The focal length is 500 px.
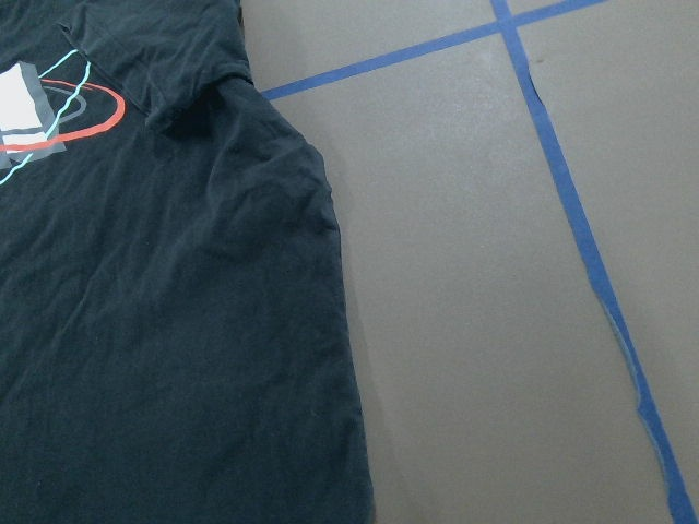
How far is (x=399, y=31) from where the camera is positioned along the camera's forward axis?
36.3 centimetres

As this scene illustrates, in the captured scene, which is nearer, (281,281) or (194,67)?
(281,281)

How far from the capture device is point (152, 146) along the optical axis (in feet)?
1.23

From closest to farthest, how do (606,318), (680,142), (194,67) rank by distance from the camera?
(606,318), (680,142), (194,67)

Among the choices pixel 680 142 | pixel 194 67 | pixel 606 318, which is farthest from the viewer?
pixel 194 67

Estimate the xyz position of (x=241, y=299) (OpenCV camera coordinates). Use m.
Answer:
(-0.068, 0.024, 0.313)

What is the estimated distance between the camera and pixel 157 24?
0.40 meters

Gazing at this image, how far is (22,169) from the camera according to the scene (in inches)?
15.78

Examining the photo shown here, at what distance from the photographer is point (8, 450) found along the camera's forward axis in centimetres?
31.2

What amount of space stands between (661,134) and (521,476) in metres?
0.21

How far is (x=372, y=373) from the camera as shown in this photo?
28.0cm

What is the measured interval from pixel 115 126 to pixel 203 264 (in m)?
0.16

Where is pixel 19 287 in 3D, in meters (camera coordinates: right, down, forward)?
(-0.234, 0.019, 0.355)

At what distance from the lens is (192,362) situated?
1.002 feet

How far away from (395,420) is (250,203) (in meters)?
0.16

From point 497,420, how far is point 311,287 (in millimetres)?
127

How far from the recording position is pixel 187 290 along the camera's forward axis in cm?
32.2

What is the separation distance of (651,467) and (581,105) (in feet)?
0.68

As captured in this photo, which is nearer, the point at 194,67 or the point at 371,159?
the point at 371,159

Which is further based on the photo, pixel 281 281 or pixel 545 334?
pixel 281 281

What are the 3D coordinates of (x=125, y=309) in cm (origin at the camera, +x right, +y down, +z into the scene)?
(-14.7, 3.2, 32.8)

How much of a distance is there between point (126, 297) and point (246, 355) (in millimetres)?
97

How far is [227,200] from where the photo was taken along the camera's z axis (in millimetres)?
330
